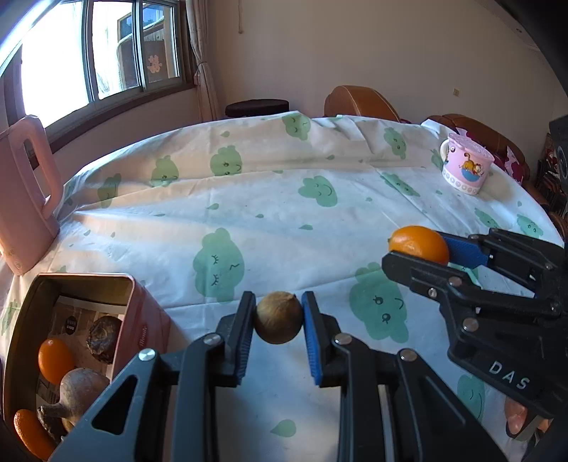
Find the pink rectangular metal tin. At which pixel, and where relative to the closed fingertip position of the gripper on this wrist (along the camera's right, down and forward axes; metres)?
(142,320), offset (-0.079, 0.010, -0.028)

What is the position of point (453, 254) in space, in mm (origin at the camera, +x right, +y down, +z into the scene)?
(114, 7, 106)

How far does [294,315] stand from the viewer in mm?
102

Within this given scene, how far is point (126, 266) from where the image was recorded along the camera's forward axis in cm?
17.3

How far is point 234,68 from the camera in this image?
1735mm

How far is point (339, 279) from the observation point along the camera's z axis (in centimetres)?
16.0

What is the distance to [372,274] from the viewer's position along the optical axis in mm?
162

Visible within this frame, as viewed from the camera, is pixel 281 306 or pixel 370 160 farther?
pixel 370 160

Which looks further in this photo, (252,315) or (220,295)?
(220,295)

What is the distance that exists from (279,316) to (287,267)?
0.071 metres

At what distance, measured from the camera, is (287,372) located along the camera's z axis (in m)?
0.114

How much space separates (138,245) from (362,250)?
0.717 ft

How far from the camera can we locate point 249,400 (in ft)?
0.332

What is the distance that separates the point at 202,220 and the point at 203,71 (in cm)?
219.9

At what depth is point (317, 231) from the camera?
19.9 centimetres

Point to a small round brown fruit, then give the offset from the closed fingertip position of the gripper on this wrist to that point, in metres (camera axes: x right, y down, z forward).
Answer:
[279,317], offset (0.001, 0.000, -0.032)

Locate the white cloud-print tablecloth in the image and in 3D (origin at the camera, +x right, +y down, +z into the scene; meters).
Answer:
[249,199], at (-0.033, -0.050, 0.242)

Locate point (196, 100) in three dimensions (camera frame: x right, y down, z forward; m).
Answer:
(-0.819, -1.439, 1.739)

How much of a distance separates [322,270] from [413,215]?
0.463 ft
